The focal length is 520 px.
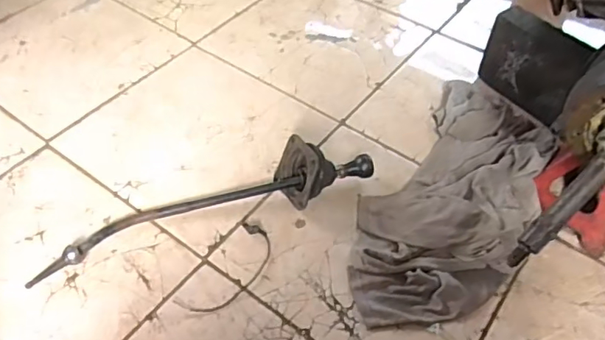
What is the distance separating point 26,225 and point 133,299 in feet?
0.748

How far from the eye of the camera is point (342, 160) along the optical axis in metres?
0.950

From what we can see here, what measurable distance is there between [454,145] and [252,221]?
39.4 cm

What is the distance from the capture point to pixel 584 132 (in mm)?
647

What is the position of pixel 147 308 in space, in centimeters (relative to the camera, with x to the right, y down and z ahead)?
(-22.8, 20.4, 74.7)

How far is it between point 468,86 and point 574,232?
1.169ft

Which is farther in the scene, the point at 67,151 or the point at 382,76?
the point at 382,76

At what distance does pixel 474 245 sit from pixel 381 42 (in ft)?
1.753

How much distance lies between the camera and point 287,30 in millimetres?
1165

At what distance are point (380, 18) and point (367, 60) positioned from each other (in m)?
0.150

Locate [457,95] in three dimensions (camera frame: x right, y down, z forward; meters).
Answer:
(0.297, -0.144, 1.032)

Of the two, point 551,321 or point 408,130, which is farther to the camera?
point 408,130

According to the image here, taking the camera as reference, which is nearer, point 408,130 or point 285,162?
point 285,162

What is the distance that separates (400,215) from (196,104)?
444 mm

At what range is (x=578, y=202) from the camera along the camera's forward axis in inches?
24.38

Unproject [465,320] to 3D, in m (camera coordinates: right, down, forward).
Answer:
(0.235, 0.219, 0.769)

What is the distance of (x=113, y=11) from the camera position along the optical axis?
1.142 metres

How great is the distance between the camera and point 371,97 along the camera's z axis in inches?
41.81

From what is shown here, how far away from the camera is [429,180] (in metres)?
0.923

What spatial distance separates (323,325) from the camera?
2.493 feet

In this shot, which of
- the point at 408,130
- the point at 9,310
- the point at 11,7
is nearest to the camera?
the point at 9,310

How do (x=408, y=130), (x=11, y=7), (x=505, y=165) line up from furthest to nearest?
1. (x=11, y=7)
2. (x=408, y=130)
3. (x=505, y=165)

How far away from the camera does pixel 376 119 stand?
1.025 m
